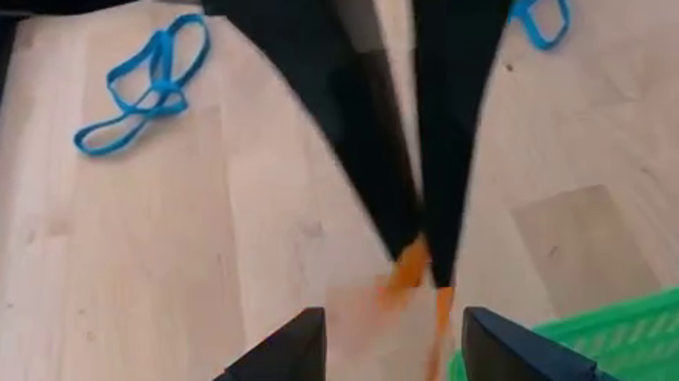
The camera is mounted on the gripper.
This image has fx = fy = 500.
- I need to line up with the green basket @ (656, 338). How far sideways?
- Should be 3.9 inches right.
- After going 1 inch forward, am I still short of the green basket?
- yes
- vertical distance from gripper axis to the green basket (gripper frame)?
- You need 1.4 inches down.
